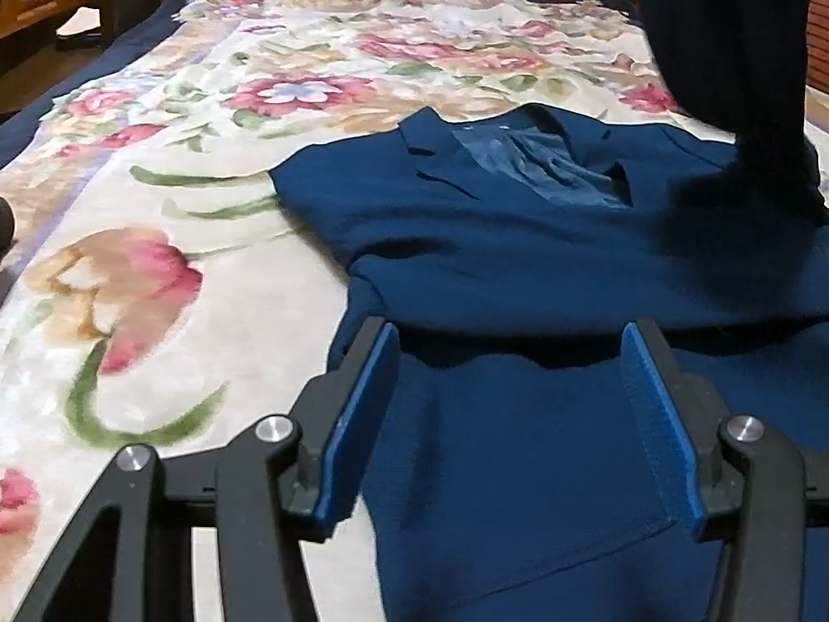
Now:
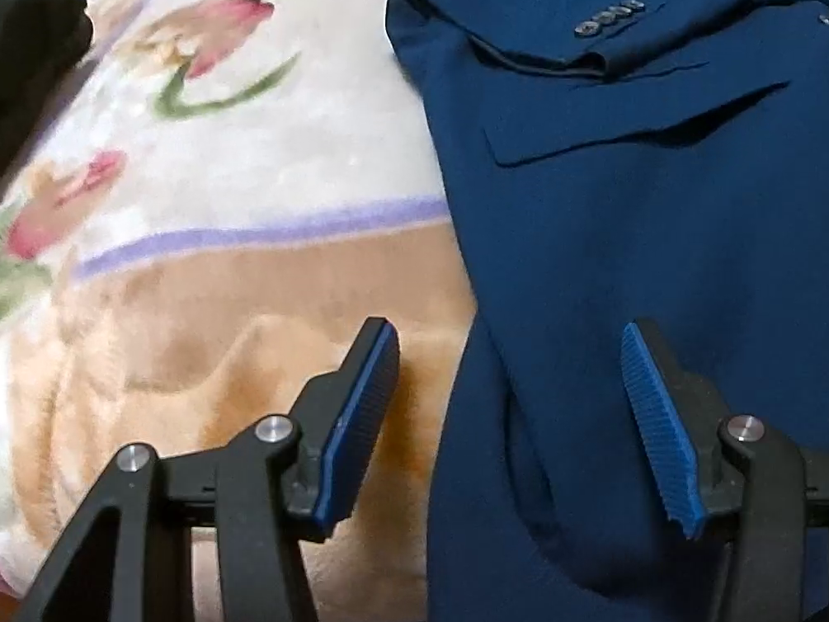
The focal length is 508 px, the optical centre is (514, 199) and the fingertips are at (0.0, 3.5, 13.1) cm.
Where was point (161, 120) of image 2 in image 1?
[73, 443]
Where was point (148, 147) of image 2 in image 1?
[61, 492]
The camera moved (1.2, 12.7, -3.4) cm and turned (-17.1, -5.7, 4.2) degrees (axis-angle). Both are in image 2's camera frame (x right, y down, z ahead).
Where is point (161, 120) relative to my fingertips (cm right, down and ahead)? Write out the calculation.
Same point in image 1: (73, 443)
Lens distortion: too large to triangulate
Depth by eye: about 24.0 cm
Right of the camera: about -20.5 cm
Down from the camera: about -4.6 cm
From the fingertips = (right, down, depth) - fingertips = (-20.5, -4.6, 24.0) - (0.0, 3.5, 13.1) = (-20.5, -8.1, 10.9) cm
Between the fingers? no
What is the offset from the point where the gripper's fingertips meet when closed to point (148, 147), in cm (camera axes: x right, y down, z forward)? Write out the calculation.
Same point in image 1: (61, 492)
Lens distortion: too large to triangulate
Depth by eye: about 21.6 cm
Right of the camera: about -19.3 cm
Down from the camera: about -2.8 cm
From the fingertips = (right, down, depth) - fingertips = (-19.3, -2.8, 21.6) - (0.0, 3.5, 13.1) = (-19.3, -6.3, 8.5) cm
Between the fingers? no
